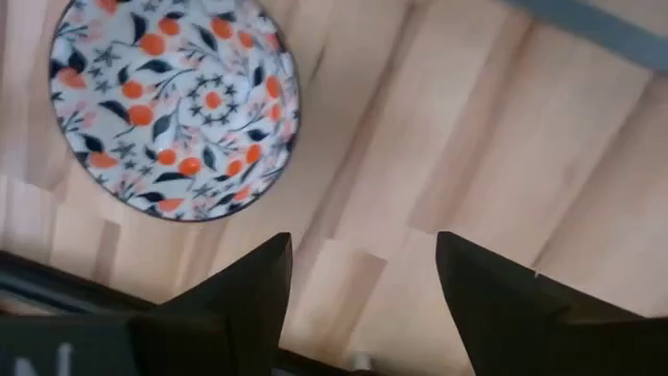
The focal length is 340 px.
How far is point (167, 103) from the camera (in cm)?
19.5
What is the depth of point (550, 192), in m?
0.216
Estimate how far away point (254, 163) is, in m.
0.190
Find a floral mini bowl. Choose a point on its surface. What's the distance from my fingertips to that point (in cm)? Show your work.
Where the fingertips would meet: pixel (368, 250), depth ≈ 11.0 cm
Floral mini bowl: pixel (174, 85), depth ≈ 19.3 cm
Ahead = object depth − fingertip depth = 19.3 − 11.0 = 8.3 cm
Right of the fingertips ≈ -10.3 cm
Down from the fingertips ≈ -8.0 cm
Distance = √(ahead² + right² + down²) = √(8.3² + (-10.3)² + (-8.0)²) = 15.5 cm
